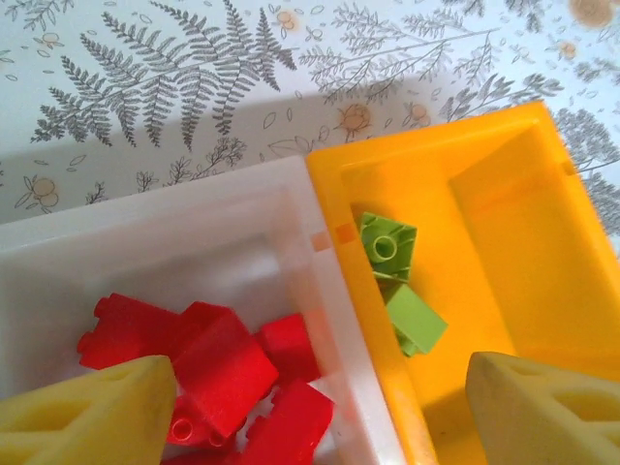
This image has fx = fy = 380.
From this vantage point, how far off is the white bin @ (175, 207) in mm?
about 133 mm
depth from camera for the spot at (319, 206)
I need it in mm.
about 143 mm
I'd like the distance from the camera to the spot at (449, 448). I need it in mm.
about 205 mm
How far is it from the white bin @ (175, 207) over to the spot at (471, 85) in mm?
about 230 mm
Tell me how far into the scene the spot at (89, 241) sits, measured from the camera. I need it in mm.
about 130 mm
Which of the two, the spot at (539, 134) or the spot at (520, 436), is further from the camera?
the spot at (539, 134)
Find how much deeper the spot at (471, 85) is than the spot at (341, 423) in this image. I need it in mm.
about 102 mm
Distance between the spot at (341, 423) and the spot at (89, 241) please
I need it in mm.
about 126 mm
